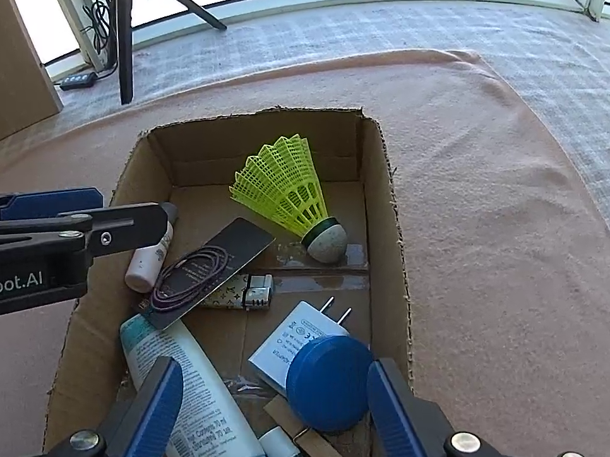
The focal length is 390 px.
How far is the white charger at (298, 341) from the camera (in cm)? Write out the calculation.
Real size ≈ 4.7 cm
Opposite edges: (262, 377), (326, 315)
Size in the image = sqrt((326 - 262)^2 + (377 - 315)^2) = 89 px
Distance = focal length * real size / size in the image = 390 * 4.7 / 89 = 20.6 cm
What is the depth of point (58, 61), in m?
0.486
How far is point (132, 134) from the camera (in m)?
0.360
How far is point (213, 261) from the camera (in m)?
0.238
